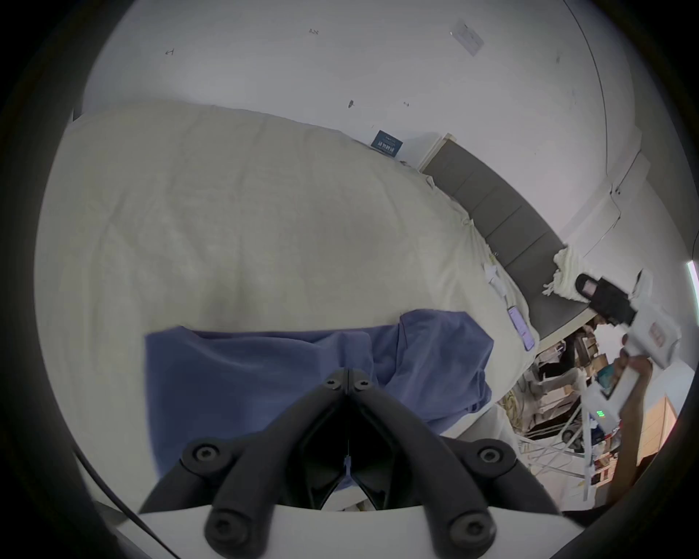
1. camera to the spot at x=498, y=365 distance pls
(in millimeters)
Its depth is about 374 millimeters.
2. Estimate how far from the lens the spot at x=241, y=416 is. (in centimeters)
Close to 12.9 centimeters.
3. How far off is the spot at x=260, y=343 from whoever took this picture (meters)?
Maybe 0.172 meters.
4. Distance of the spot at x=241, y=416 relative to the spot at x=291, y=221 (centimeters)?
Roughly 26.5 centimeters.
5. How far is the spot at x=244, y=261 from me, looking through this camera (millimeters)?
Maybe 224 millimeters.
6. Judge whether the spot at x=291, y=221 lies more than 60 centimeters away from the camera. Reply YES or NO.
NO
